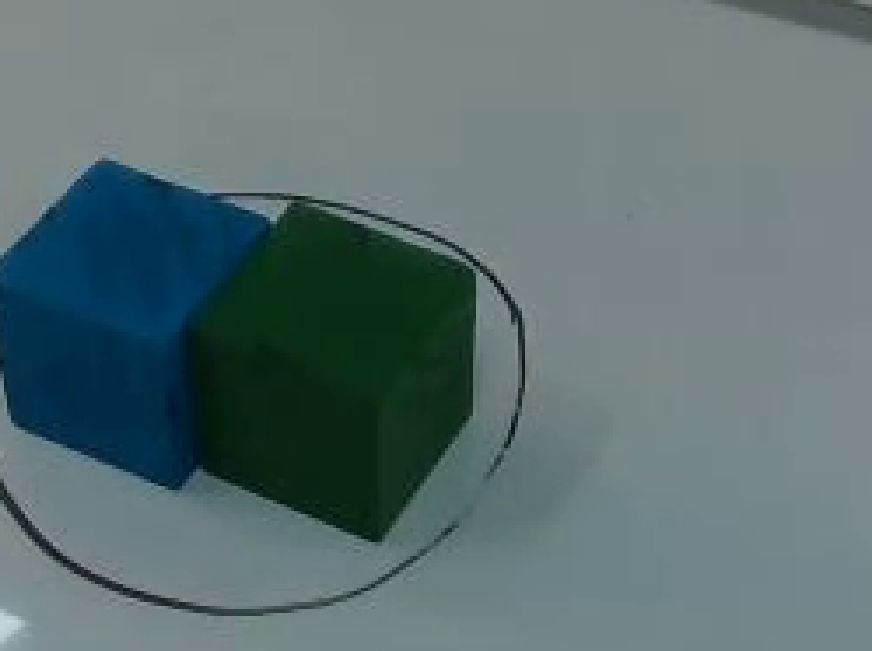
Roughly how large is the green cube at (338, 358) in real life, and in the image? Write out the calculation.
Physical size ≈ 6.7 cm
Opposite edges: (279, 501), (389, 235)
Size in pixels = √((389 - 279)² + (501 - 235)²) = 288 px
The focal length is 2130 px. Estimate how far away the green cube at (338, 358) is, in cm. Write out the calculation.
Depth = focal length · physical size / size in pixels = 2130 · 6.7 / 288 = 49.6 cm
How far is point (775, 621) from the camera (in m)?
0.486
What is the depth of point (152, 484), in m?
0.515
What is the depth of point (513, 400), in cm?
53.4
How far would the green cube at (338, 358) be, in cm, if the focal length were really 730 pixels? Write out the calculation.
Depth = focal length · physical size / size in pixels = 730 · 6.7 / 288 = 17.0 cm
